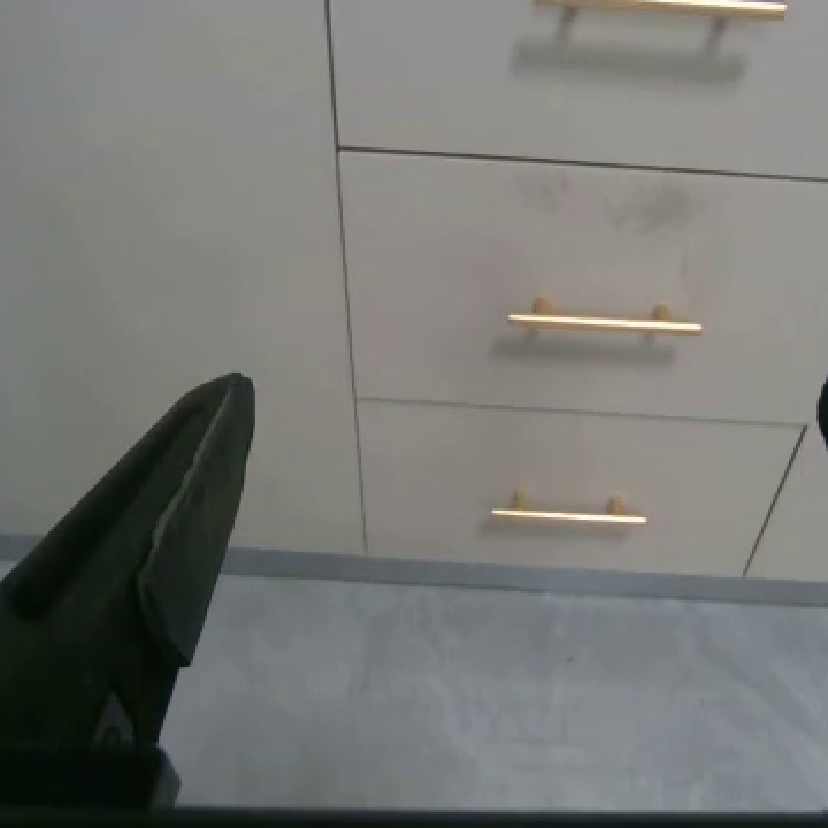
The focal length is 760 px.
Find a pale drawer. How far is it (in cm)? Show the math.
Pixel: (451, 456)
Edges: (364, 478), (768, 502)
Apparent span = sqrt((768 - 364)**2 + (502 - 478)**2) = 405 px
Real span ~ 42.6 cm
Depth = focal length * real span / apparent span = 760 * 42.6 / 405 = 79.9 cm
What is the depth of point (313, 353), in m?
0.665
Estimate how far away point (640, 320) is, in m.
0.633
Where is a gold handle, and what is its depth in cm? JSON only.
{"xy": [543, 318], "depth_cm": 63.0}
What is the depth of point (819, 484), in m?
0.780
